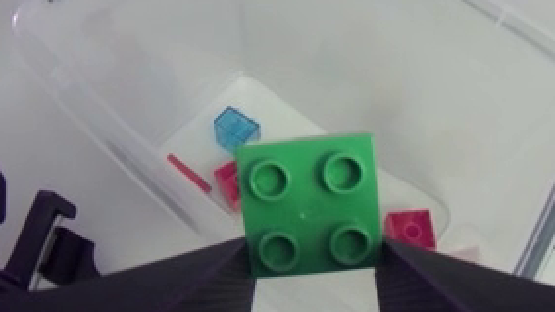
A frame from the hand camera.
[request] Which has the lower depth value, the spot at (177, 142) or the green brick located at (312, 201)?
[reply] the green brick located at (312, 201)
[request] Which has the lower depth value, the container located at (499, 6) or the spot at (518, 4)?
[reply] the container located at (499, 6)
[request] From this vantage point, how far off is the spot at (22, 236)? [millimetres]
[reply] 225 millimetres
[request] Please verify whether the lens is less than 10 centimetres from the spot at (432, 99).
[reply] no
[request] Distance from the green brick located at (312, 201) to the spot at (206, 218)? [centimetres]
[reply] 6.3 centimetres
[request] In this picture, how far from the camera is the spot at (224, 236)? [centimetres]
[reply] 15.1 centimetres
